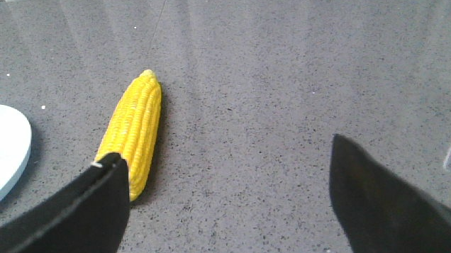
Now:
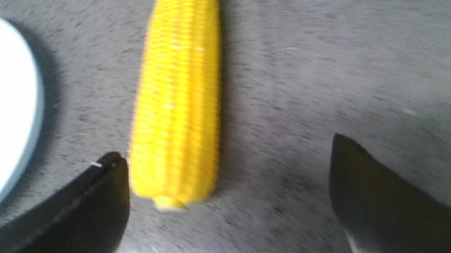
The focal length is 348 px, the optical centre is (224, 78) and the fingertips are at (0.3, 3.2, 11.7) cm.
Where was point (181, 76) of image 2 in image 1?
[134, 120]
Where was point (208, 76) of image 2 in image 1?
[150, 126]
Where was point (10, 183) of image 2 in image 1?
out of view
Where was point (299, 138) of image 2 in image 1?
[204, 169]
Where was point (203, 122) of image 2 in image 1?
[144, 144]
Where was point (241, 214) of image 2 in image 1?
[160, 213]
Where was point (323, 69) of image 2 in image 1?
[222, 134]
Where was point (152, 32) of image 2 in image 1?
[119, 104]
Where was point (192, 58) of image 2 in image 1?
[142, 114]
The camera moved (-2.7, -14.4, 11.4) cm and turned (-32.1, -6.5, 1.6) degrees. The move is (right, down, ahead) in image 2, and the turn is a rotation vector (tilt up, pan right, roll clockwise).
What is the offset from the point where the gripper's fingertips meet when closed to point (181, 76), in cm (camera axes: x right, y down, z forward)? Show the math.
In image 1: (134, 120)
Lens distortion: small
Corrected for the turn = (134, 120) rotated by (32.1, 6.5, -1.6) degrees = (168, -82)
Parallax in y = -82 - 76 = -158 px
Pixels from centre = -82 - 78 = -160 px
Depth = (focal length × move down - pixels from centre × move ahead) / parallax = (348 × (-14.4) - (-160) × 11.4) / (-158) = (-5011.2 - (-1824)) / (-158) = -3187.2 / (-158) = 20.2 cm
Right of the camera = (x - centre x) × depth / focal length = (181 - 224) × 20.2 / 348 = -2.5 cm
Down from the camera = (y - centre y) × depth / focal length = (76 - 78) × 20.2 / 348 = -0.1 cm
From the fingertips = (right, down, depth) - fingertips = (-2.5, -0.1, 20.2) - (0.3, 3.2, 11.7) = (-2.8, -3.3, 8.5) cm
Would closing now pinch that exact spot? no
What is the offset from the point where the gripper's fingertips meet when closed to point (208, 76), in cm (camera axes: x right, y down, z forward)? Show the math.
In image 1: (150, 126)
Lens distortion: small
Corrected for the turn = (150, 126) rotated by (32.1, 6.5, -1.6) degrees = (186, -76)
Parallax in y = -76 - 76 = -152 px
Pixels from centre = -76 - 78 = -154 px
Depth = (focal length × move down - pixels from centre × move ahead) / parallax = (348 × (-14.4) - (-154) × 11.4) / (-152) = (-5011.2 - (-1755.6)) / (-152) = -3255.6 / (-152) = 21.4 cm
Right of the camera = (x - centre x) × depth / focal length = (208 - 224) × 21.4 / 348 = -1.0 cm
Down from the camera = (y - centre y) × depth / focal length = (76 - 78) × 21.4 / 348 = -0.1 cm
From the fingertips = (right, down, depth) - fingertips = (-1.0, -0.1, 21.4) - (0.3, 3.2, 11.7) = (-1.3, -3.3, 9.7) cm
Would closing now pinch that exact spot? no
